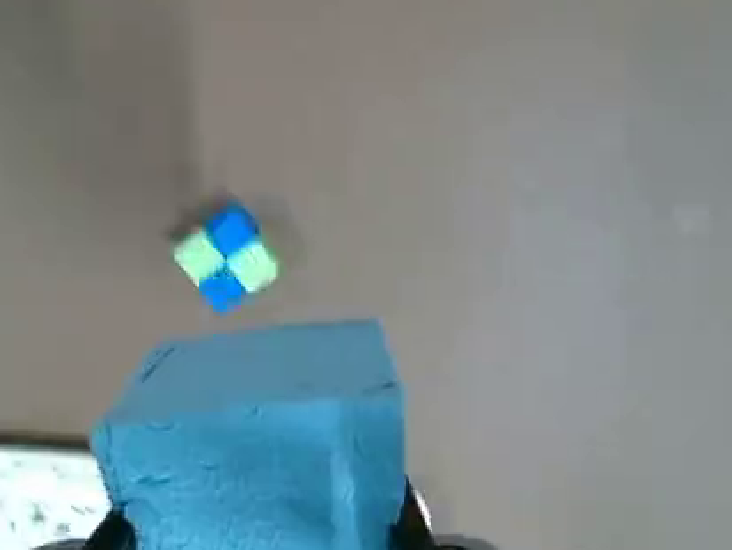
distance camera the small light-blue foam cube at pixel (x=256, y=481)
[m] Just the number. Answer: 0.125
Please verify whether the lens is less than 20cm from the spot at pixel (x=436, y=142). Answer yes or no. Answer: no
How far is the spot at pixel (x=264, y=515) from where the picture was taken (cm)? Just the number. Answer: 12.5
